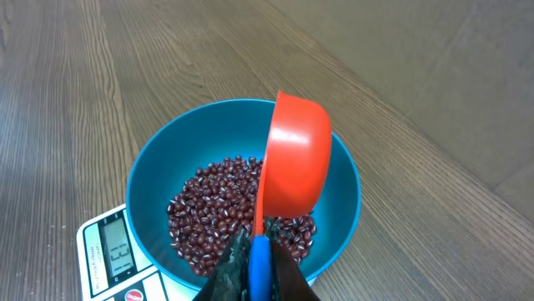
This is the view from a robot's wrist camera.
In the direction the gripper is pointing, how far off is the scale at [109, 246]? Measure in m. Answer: 0.114
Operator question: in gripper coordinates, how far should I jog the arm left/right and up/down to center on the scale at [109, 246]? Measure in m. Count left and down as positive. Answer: (+0.142, +0.111)
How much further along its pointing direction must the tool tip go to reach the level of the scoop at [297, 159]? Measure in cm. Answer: 3.0
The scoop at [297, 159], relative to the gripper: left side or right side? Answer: right
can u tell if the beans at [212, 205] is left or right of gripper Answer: left
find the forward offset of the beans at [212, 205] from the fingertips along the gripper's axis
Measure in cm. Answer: 12.3
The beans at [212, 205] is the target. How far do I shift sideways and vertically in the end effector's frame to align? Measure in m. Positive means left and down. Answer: (+0.047, +0.072)
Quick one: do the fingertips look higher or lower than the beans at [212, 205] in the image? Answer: lower
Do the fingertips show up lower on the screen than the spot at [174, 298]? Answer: no
